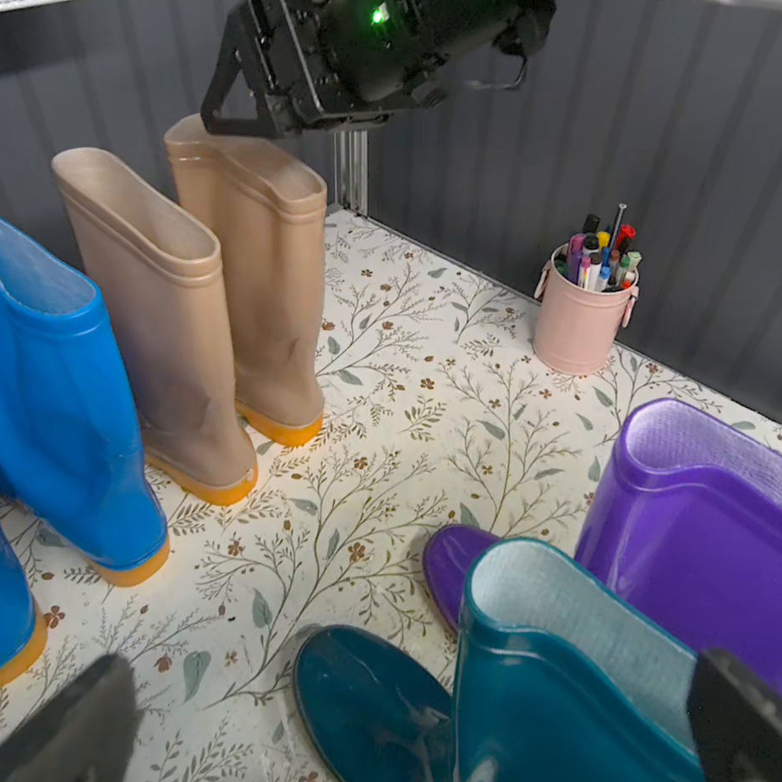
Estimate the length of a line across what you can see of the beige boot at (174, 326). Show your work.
Actual size ≈ 28.2 cm
Edges: (120, 160), (232, 503)
Size in the image = √((232 - 120)² + (503 - 160)²) = 361 px
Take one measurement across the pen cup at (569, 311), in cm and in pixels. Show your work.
Actual size ≈ 9.0 cm
Edges: (542, 303), (620, 327)
Size in the image = √((620 - 542)² + (327 - 303)²) = 82 px
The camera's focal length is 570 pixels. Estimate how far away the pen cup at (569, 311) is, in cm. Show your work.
Distance = focal length · actual size / size in the image = 570 · 9.0 / 82 = 62.6 cm
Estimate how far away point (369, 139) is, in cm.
88.6
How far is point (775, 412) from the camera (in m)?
0.704
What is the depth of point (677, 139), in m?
0.615
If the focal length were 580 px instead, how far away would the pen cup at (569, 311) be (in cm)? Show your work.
Distance = focal length · actual size / size in the image = 580 · 9.0 / 82 = 63.7 cm
